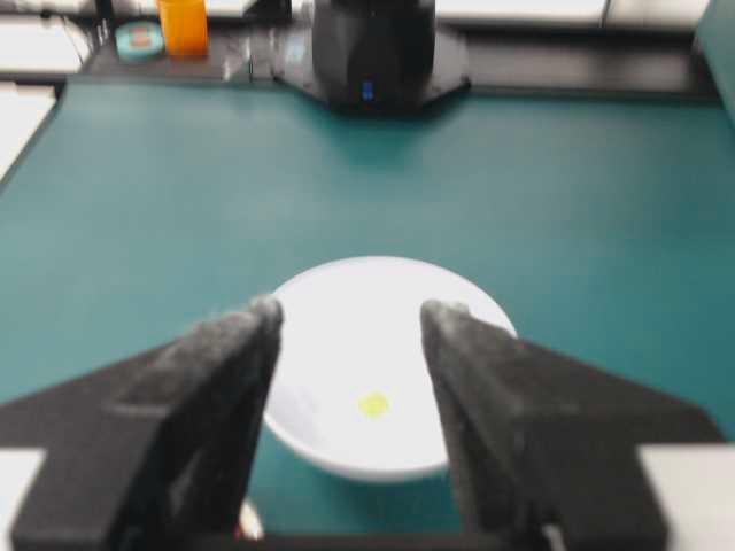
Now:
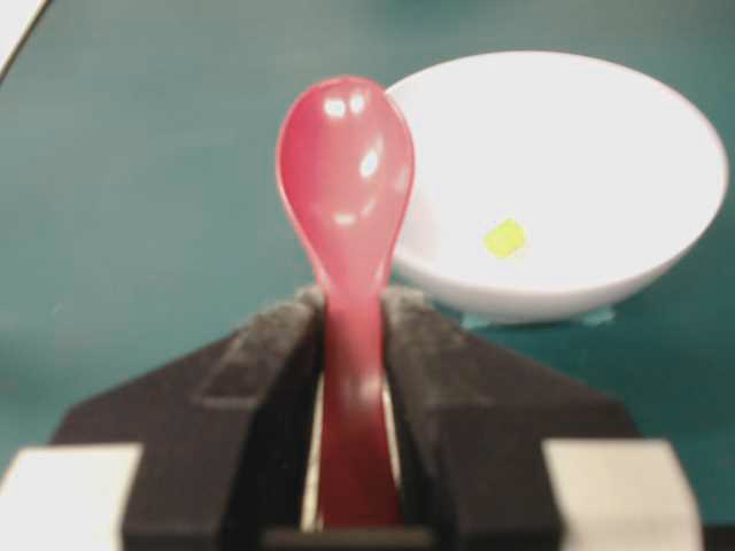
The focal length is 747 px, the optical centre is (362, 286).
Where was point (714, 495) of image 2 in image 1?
out of view
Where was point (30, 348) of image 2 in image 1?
out of view
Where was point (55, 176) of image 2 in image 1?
[24, 296]
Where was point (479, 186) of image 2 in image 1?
[361, 356]
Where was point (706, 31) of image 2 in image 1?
[578, 228]
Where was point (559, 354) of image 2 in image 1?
[396, 506]
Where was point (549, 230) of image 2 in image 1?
[408, 400]
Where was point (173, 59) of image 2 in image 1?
[140, 194]
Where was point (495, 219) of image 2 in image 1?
[369, 385]
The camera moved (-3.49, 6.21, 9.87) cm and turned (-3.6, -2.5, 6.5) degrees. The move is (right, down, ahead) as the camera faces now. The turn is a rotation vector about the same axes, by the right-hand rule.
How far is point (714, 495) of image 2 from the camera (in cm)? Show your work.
Match in image 1: out of view, so can't triangulate
Depth ≈ 26.7 cm
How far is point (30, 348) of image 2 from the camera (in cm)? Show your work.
Match in image 1: out of view, so can't triangulate
Depth ≈ 33.7 cm
